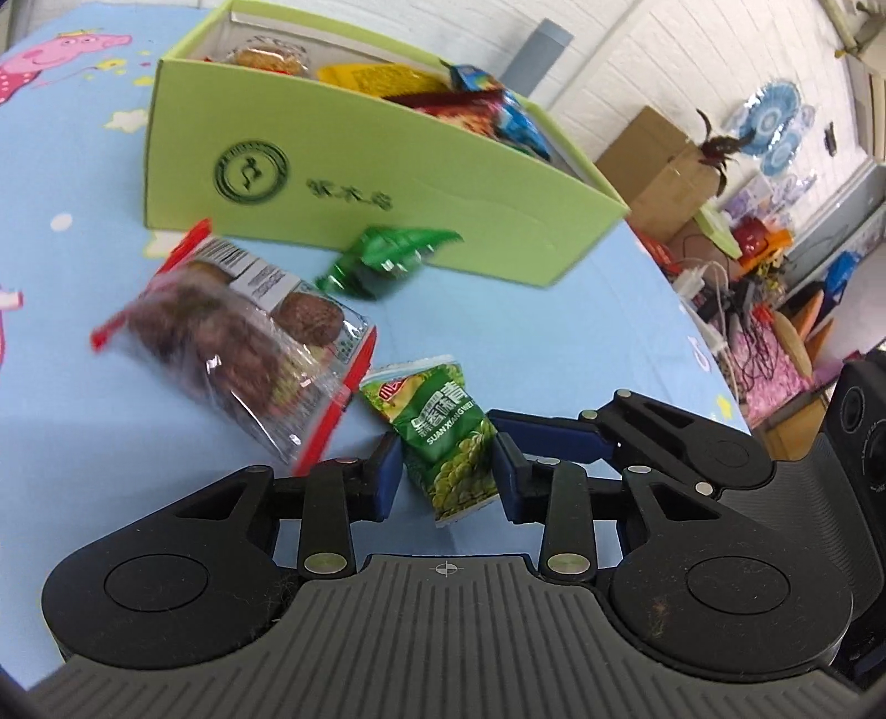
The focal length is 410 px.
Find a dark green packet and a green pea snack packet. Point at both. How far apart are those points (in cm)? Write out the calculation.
Dark green packet: at (387, 259), depth: about 18.2 cm
Green pea snack packet: at (448, 436), depth: about 13.8 cm
Offset in the image plane: about 7.5 cm
Depth offset = 18.2 - 13.8 = 4.4 cm
Distance = sqrt(offset in the image plane^2 + depth offset^2) = sqrt(7.5^2 + 4.4^2) = 8.7 cm
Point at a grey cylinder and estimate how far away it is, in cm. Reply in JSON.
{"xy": [543, 50], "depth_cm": 51.0}
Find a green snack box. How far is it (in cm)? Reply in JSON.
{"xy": [376, 187], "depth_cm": 19.0}
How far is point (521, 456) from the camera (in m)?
0.117
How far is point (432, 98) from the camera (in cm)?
20.5
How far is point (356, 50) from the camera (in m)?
0.244
